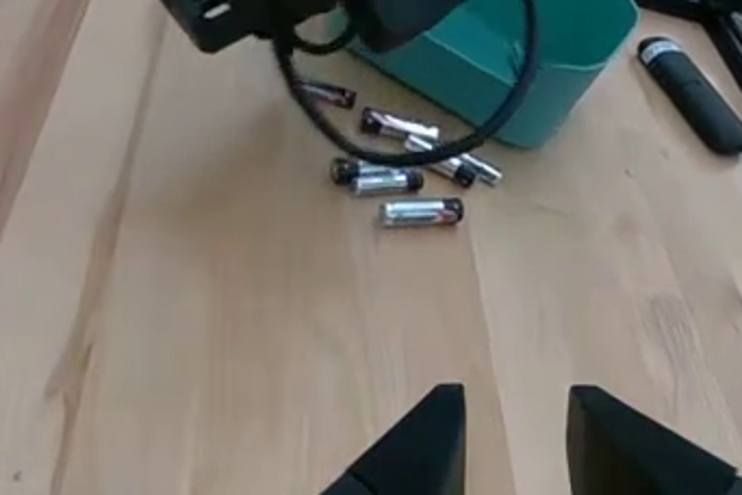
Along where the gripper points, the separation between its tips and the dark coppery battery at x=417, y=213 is 296 millimetres.
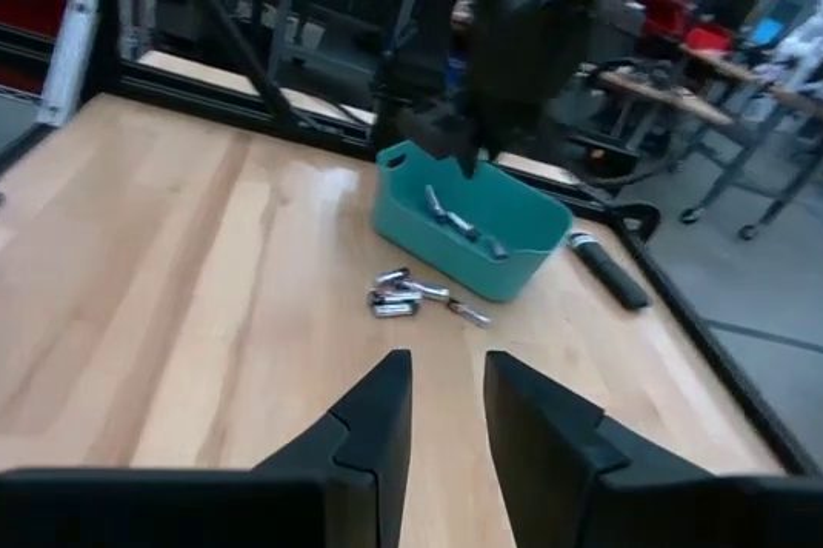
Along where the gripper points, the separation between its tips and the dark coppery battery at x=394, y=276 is 358 millimetres.
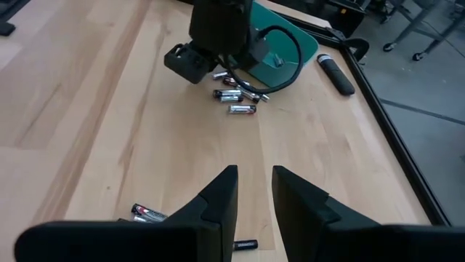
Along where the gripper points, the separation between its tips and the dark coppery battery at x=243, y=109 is 299 millimetres.
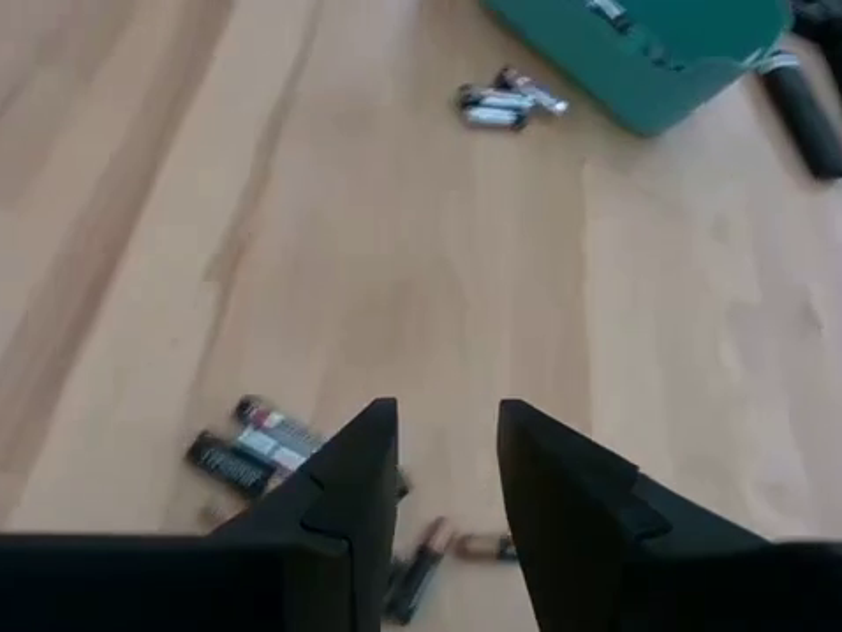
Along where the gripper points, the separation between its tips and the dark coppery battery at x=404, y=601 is 70 millimetres.
